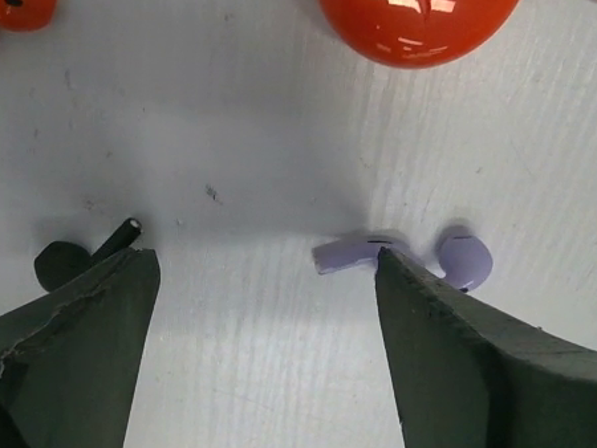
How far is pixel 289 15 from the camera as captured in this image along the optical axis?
0.126 m

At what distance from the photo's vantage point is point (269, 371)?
0.183 meters

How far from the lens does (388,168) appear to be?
15.1cm

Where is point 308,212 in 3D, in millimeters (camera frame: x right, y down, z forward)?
(3, -3, 155)

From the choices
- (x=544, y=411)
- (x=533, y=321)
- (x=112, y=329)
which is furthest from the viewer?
(x=533, y=321)

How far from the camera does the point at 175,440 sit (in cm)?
19.4

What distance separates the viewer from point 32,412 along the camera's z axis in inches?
2.93

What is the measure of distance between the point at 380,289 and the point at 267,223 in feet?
0.123

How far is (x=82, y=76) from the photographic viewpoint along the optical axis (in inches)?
4.96

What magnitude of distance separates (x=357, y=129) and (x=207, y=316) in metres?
0.076

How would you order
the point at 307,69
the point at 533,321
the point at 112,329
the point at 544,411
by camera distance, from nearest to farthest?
the point at 544,411, the point at 112,329, the point at 307,69, the point at 533,321

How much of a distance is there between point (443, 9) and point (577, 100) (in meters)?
0.060

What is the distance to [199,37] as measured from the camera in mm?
126

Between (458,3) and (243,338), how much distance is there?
11.8 cm

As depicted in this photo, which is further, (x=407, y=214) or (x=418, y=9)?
(x=407, y=214)

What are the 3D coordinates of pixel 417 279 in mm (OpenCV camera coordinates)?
(26, 12, 117)

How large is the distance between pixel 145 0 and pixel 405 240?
101mm

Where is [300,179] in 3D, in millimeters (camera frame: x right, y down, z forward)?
(0, -13, 149)

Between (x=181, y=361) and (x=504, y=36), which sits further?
(x=181, y=361)

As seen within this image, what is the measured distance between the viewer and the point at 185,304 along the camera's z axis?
164 millimetres

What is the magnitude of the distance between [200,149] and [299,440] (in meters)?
0.123

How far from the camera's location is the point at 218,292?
16.4cm

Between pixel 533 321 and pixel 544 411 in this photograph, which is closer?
pixel 544 411
